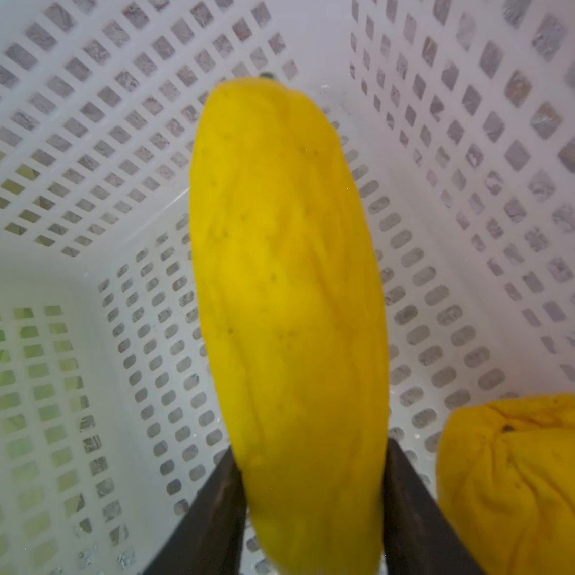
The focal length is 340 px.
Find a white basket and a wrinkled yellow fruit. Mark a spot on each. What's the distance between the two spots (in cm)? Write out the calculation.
White basket: pixel (562, 118), depth ≈ 7.7 cm
Wrinkled yellow fruit: pixel (286, 273), depth ≈ 6.3 cm
Difference across the image ≈ 6.9 cm
Depth difference = 7.7 - 6.3 = 1.4 cm
Straight-line distance = √(difference across the image² + depth difference²) = √(6.9² + 1.4²) = 7.0 cm
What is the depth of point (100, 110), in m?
0.15
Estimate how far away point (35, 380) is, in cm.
17.0
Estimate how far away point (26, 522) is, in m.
0.14
